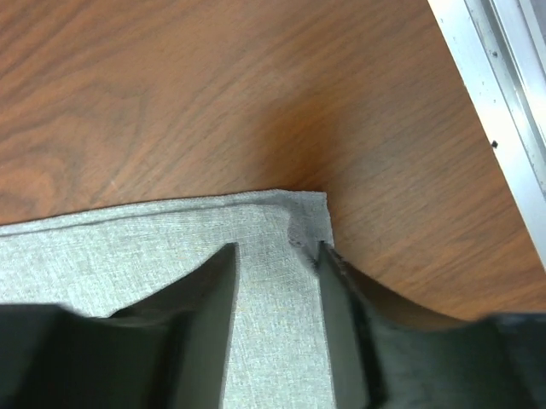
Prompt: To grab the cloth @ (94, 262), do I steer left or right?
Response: left

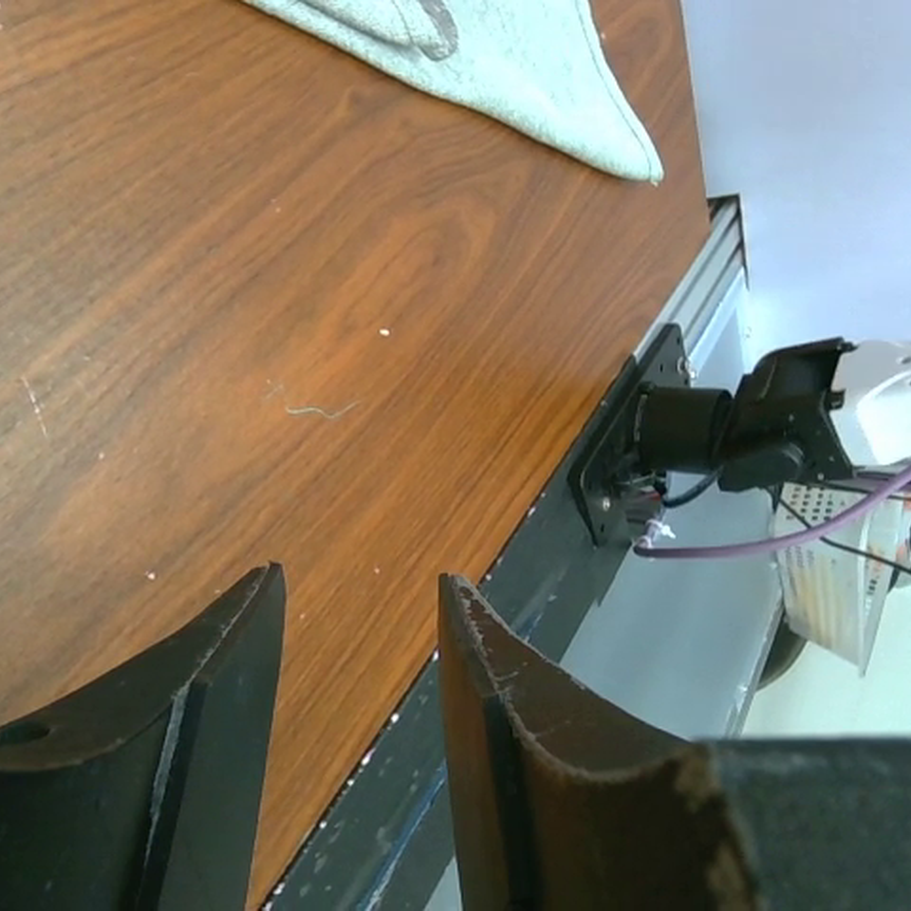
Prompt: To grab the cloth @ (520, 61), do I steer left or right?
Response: right

